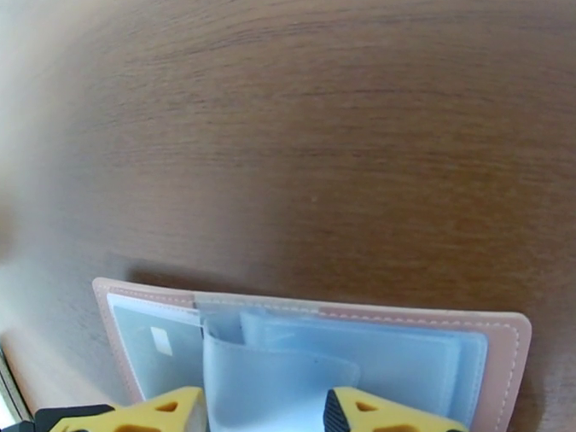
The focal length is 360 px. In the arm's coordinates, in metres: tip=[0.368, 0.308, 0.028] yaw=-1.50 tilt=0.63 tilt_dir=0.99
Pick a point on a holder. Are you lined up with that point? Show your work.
Holder: at (497, 357)
Going straight down, the gripper lands at: (303, 377)
Offset right in the image ~ 0.054 m
Offset up in the image ~ 0.013 m
Image right, in the arm's axes = (cos(yaw), sin(yaw)) = (cos(-1.50), sin(-1.50)) = (0.071, -0.997)
Image up, in the arm's axes = (-sin(yaw), cos(yaw)) = (0.997, 0.071)
Move = offset right * image right + offset up * image up = 0.054 * (0.071, -0.997) + 0.013 * (0.997, 0.071) = (0.017, -0.053) m
Target = tip + move = (0.368, 0.308) + (0.017, -0.053) = (0.385, 0.255) m
Distance to move = sqrt(0.017**2 + (-0.053)**2) = 0.056 m
Lined up (within 0.02 m)? 0.056 >= 0.02, so no
